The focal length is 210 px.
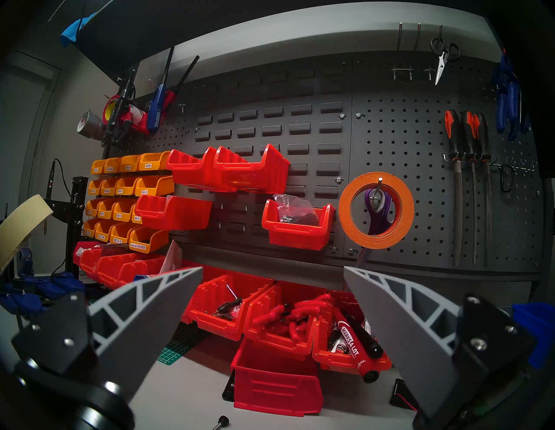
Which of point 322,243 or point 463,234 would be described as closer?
point 322,243

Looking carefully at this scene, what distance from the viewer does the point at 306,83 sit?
0.506 m

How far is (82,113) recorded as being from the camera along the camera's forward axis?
116.2 cm

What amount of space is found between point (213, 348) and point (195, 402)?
160 millimetres

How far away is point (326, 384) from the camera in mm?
336

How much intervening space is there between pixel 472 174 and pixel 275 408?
535 millimetres

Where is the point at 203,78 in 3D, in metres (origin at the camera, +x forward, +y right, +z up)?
(0.629, -0.224, 0.431)

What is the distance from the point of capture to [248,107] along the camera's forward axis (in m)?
0.558

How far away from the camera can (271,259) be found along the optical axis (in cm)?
50.3

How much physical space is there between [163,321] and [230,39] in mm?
1011

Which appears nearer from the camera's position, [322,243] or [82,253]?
[322,243]

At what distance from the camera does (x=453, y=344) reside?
0.160 ft

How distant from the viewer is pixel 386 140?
0.431m

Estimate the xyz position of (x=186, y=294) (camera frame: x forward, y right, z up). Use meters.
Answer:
(0.092, -0.040, -0.037)

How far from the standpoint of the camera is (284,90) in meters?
0.526

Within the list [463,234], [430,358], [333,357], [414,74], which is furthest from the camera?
[414,74]

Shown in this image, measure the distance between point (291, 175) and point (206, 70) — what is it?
2.094ft

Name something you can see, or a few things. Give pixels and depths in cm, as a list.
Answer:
- pegboard (420, 150): 40.5 cm
